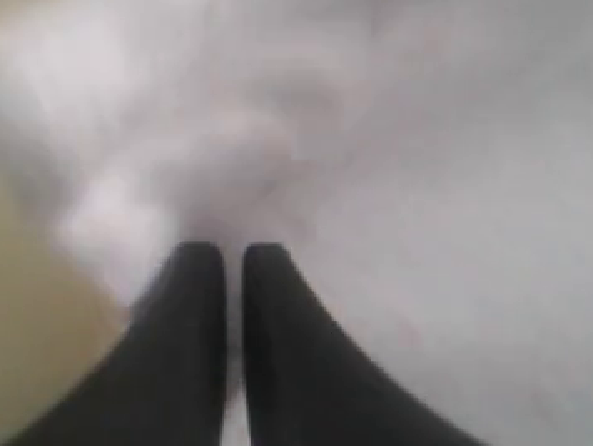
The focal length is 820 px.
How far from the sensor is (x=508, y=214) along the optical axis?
15.6 centimetres

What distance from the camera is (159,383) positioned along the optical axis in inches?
3.25

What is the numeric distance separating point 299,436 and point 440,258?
0.084 meters

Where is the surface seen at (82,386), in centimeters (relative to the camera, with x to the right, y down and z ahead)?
(-2.1, 1.6, 8.2)

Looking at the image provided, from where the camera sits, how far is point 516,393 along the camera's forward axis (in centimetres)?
15.2

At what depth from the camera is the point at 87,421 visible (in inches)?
2.93

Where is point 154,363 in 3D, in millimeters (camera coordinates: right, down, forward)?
(-15, 15, 87)

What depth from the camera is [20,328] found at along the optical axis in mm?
144

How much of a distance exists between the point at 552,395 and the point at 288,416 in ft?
0.287

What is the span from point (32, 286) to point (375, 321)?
0.201 ft

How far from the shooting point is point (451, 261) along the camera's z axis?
15.4 centimetres

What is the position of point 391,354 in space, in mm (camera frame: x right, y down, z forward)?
(17, 23, 150)

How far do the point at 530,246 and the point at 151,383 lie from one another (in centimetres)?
9.3

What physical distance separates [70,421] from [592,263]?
0.360 ft

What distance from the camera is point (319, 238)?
152mm

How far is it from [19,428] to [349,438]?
0.287 ft

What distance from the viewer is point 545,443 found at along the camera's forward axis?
15.1 cm

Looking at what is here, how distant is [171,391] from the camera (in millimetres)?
81
